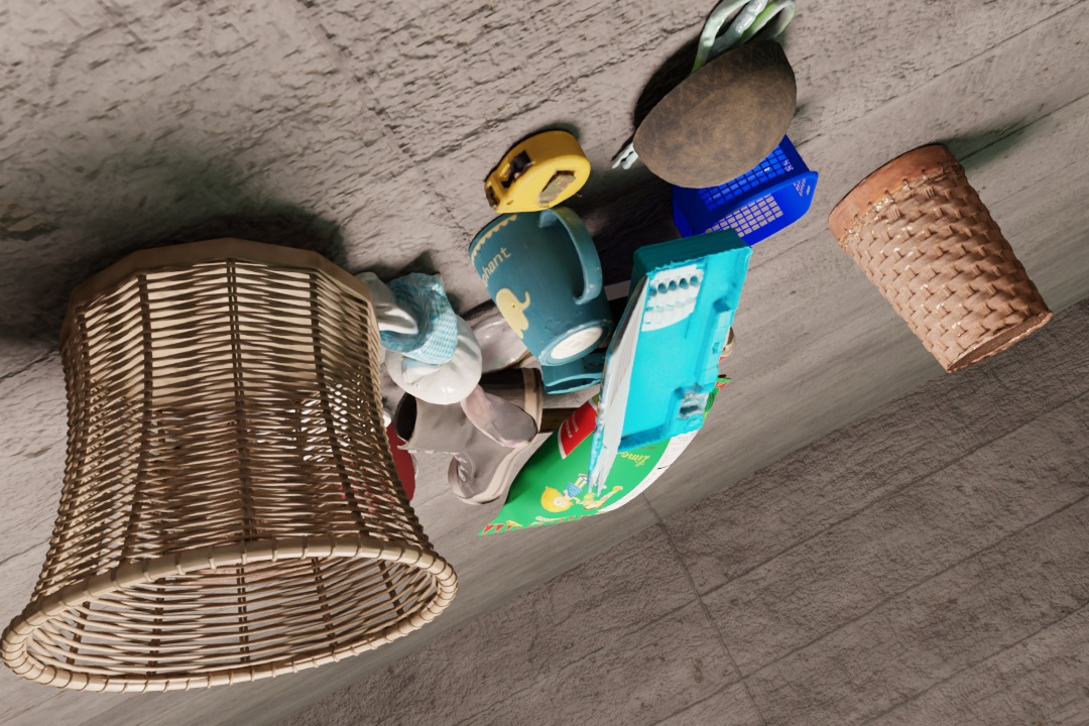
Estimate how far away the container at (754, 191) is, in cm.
77.1
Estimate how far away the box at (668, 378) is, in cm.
75.7
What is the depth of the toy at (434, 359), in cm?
72.5
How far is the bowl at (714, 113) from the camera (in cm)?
64.0
